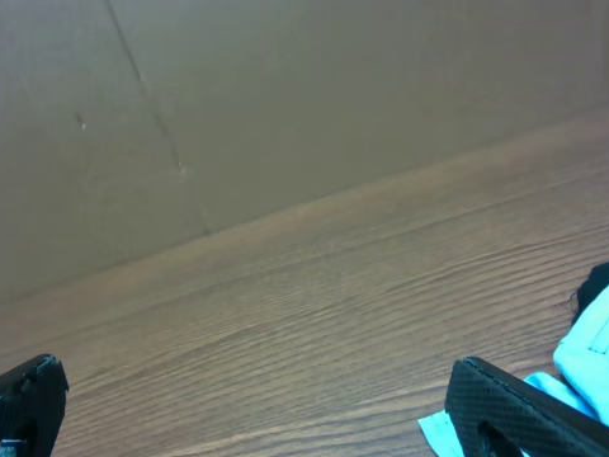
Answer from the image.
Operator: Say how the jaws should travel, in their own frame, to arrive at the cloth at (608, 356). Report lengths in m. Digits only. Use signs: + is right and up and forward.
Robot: (0.206, -0.097, 0.116)
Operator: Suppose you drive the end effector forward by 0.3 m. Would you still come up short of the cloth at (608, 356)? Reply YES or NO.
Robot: NO
